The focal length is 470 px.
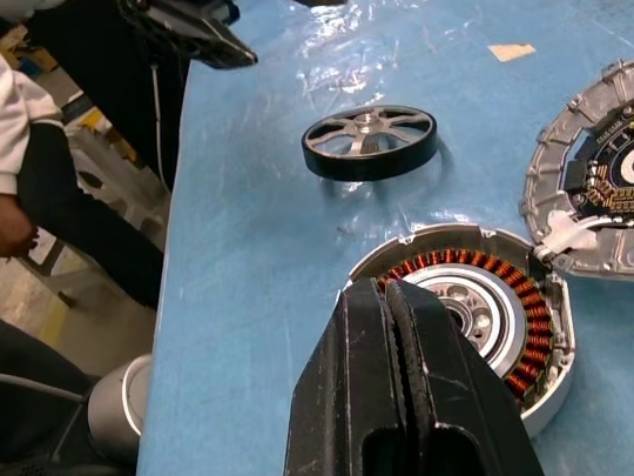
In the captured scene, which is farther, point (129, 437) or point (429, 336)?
point (129, 437)

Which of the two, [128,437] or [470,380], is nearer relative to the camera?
[470,380]

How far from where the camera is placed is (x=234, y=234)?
308mm

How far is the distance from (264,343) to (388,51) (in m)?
0.276

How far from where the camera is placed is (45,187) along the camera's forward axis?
1062mm

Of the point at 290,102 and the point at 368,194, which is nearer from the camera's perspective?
the point at 368,194

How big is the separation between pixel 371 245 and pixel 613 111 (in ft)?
0.417

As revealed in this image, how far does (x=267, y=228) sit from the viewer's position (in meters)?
0.300

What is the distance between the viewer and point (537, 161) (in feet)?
0.658

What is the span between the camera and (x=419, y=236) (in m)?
0.208

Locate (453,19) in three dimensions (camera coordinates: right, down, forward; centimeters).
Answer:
(11.4, -18.2, 38.6)

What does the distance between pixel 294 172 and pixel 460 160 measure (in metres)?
0.115

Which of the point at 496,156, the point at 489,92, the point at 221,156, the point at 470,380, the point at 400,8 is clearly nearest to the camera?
the point at 470,380

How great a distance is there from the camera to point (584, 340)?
0.595ft

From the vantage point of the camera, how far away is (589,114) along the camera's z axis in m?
0.187

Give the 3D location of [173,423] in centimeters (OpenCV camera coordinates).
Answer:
(-7.1, 9.2, 22.8)

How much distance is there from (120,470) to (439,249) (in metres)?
0.280

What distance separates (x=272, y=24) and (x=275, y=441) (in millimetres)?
465

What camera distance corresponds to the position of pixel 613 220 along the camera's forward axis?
0.538 feet

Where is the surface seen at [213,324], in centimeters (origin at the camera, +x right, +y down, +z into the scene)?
(-5.9, 4.9, 26.2)

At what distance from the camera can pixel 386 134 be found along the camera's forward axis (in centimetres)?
27.4

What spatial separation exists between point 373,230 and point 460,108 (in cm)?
11.3

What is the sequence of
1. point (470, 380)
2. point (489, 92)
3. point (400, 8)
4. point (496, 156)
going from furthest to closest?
point (400, 8)
point (489, 92)
point (496, 156)
point (470, 380)
